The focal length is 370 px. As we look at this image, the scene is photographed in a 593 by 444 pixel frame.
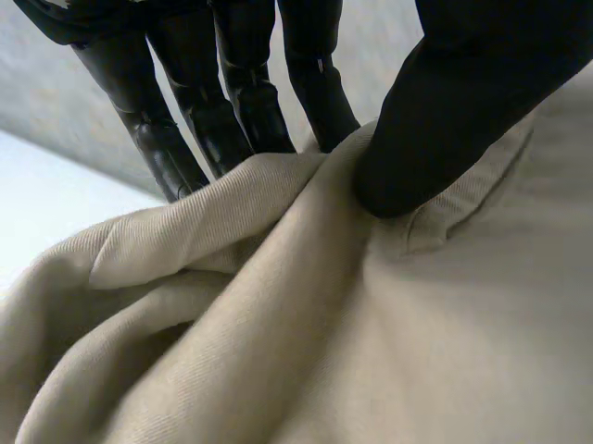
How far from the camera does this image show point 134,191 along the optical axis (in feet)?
1.76

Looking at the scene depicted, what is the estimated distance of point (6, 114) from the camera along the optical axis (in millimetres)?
537

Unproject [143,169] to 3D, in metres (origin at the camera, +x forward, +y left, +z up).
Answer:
(0.541, 0.230, 0.083)

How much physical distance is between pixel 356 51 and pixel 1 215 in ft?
1.62

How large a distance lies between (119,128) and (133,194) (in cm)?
10.0

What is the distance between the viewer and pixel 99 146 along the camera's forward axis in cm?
53.7

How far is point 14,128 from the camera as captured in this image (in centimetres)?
54.2

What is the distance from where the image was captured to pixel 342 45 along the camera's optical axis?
47.8 cm

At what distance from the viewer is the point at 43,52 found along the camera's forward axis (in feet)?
1.67

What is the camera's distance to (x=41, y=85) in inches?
20.52

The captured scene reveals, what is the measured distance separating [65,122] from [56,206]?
142mm

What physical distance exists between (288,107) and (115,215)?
0.28 meters

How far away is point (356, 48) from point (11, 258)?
19.28 inches

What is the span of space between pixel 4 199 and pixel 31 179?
0.05 m

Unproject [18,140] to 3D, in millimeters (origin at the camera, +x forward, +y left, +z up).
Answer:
(540, 417, 128)

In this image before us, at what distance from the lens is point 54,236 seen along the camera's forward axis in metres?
0.45

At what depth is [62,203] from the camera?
48.1 centimetres

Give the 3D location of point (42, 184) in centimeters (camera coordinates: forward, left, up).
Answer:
(49.6, 35.2, 5.6)
